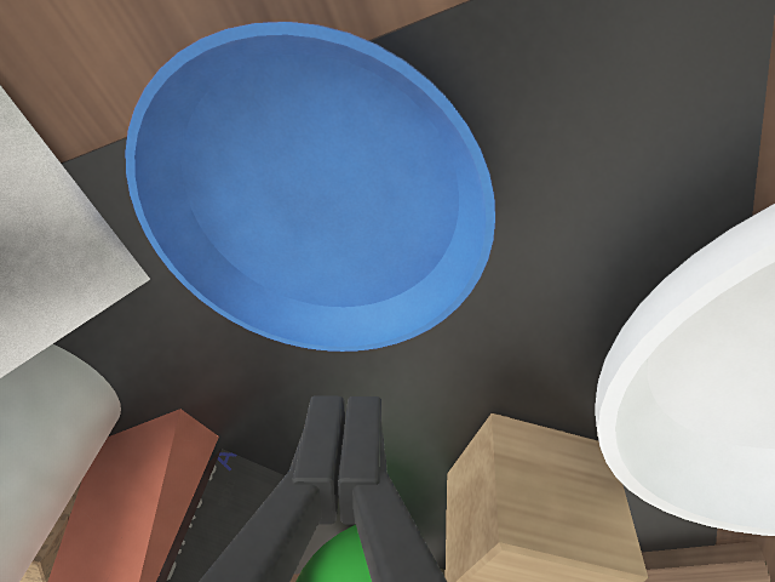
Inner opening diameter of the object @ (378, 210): 8.3 cm
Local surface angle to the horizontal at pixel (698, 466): 45°
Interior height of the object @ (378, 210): 1.1 cm
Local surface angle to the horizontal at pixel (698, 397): 0°
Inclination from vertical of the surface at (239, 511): 0°
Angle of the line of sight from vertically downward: 41°
